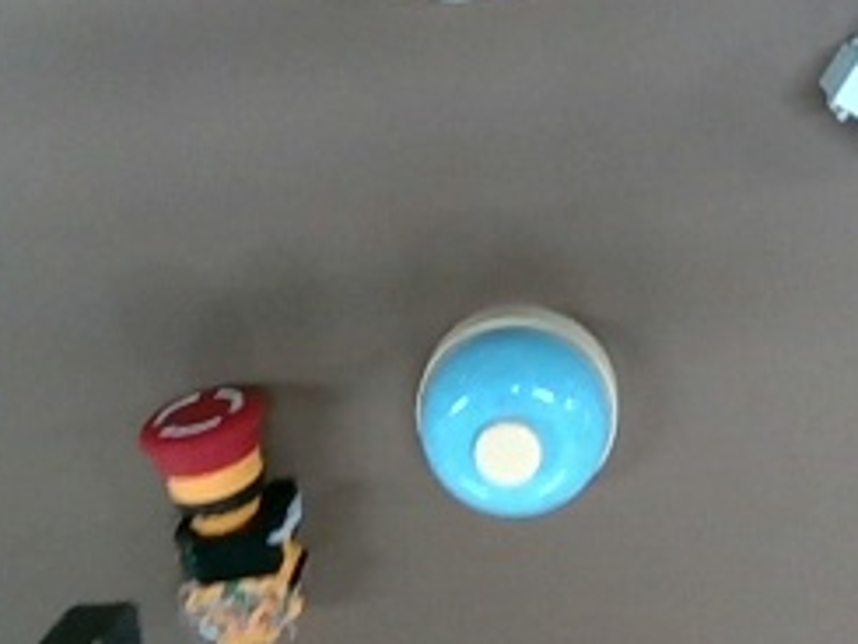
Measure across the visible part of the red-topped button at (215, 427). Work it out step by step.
Physical size ≈ 3.7 cm
Opposite edges: (146, 451), (265, 411)
Apparent size = √((265 − 146)² + (451 − 411)²) = 126 px
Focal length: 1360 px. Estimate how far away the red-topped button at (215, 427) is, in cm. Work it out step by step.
Distance = focal length × physical size ÷ apparent size = 1360 × 3.7 ÷ 126 = 39.9 cm
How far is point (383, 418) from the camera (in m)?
0.441
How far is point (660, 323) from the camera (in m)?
0.434
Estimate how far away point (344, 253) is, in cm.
43.1
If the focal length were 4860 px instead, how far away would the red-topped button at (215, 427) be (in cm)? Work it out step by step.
Distance = focal length × physical size ÷ apparent size = 4860 × 3.7 ÷ 126 = 142.7 cm
